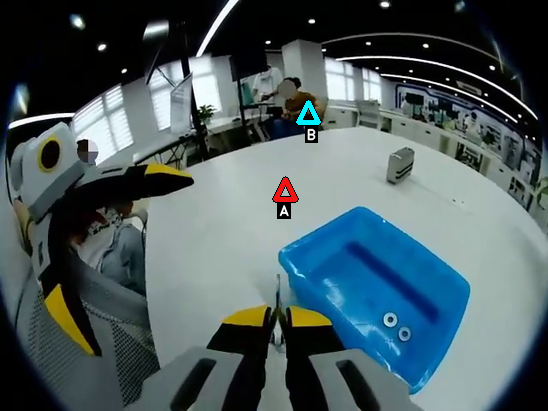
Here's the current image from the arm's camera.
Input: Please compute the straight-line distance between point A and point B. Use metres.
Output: About 1.638m
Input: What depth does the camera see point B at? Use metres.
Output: About 1.601m
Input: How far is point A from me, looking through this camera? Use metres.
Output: About 0.362m
